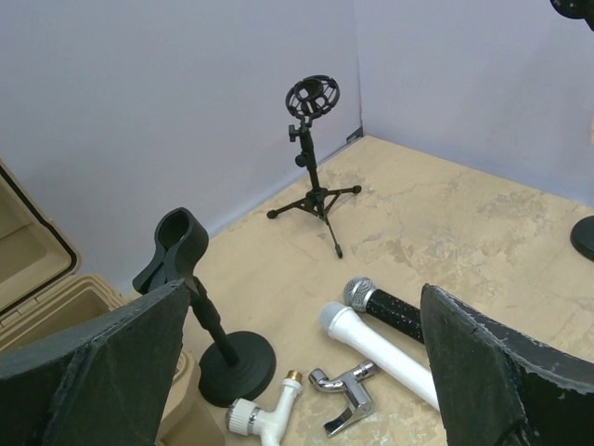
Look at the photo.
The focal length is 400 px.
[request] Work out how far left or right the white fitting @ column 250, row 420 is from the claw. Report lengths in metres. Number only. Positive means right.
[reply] -0.082
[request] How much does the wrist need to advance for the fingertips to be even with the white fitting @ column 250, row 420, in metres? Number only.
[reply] 0.061
